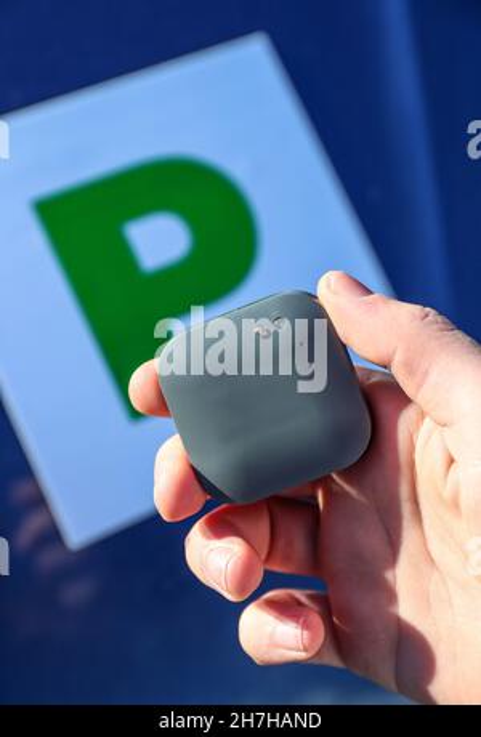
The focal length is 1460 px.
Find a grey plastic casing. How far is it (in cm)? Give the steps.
Location: (268, 410)
Edge pixels: (185, 447), (355, 372)
Span in the image = √((355 − 185)² + (447 − 372)²) = 186 px
Physical span ≈ 4.8 cm
Distance from the camera = focal length × physical span ÷ span in the image = 1460 × 4.8 ÷ 186 = 37.7 cm
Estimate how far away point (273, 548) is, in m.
0.410
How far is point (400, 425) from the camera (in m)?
0.392
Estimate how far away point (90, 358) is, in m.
0.500
